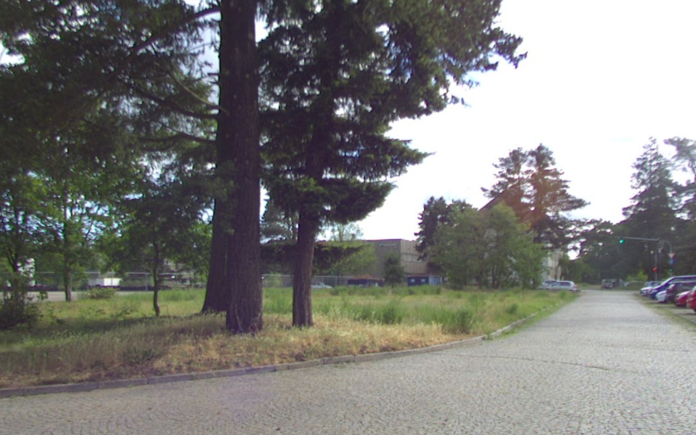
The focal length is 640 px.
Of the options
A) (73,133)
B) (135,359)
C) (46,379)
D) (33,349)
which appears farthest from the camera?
(73,133)

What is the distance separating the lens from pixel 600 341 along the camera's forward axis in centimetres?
1663

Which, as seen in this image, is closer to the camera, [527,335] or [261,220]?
[261,220]

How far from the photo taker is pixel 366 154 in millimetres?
14694

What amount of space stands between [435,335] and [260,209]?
230 inches

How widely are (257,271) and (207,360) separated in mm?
2615

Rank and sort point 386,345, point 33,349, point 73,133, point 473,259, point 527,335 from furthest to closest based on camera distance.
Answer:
point 473,259 > point 527,335 > point 386,345 > point 73,133 > point 33,349

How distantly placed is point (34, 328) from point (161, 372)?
28.4 feet

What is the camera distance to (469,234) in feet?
245

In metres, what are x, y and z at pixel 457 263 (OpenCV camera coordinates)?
(12.50, 5.16, 74.01)

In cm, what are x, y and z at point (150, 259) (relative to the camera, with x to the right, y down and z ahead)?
(-615, 126, 1938)

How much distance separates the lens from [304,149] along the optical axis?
16.1m

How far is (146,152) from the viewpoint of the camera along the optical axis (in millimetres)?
17626

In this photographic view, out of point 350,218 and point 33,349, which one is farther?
point 350,218

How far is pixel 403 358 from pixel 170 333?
192 inches

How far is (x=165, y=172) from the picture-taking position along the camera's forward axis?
1929 cm

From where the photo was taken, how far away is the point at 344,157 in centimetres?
1499

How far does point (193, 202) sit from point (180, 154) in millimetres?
8340

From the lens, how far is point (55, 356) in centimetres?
1075

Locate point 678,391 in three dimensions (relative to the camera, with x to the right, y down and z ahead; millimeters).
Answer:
(4480, 2303, 8783)

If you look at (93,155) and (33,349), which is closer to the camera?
(33,349)

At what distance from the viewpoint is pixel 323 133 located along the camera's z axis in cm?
1470

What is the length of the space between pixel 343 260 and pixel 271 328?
3.07 meters
